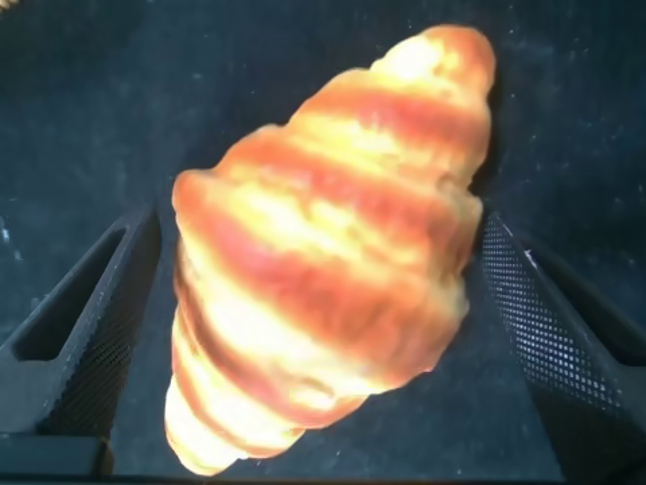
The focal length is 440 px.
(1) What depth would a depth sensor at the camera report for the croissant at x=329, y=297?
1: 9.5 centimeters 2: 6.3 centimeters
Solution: 1
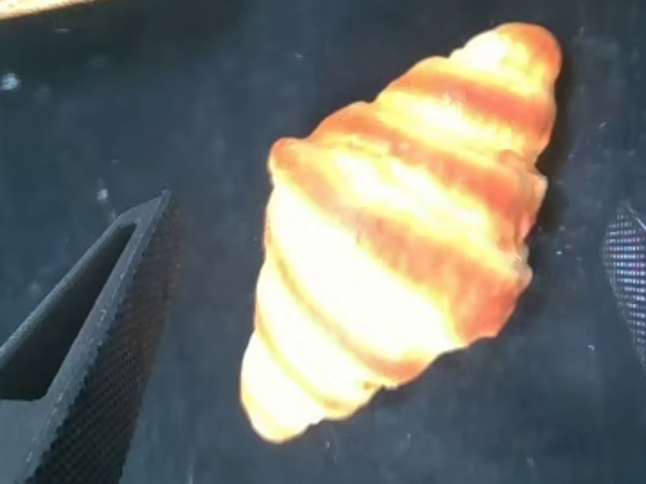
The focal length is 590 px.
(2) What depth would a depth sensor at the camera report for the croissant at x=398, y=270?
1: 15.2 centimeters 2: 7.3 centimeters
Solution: 1
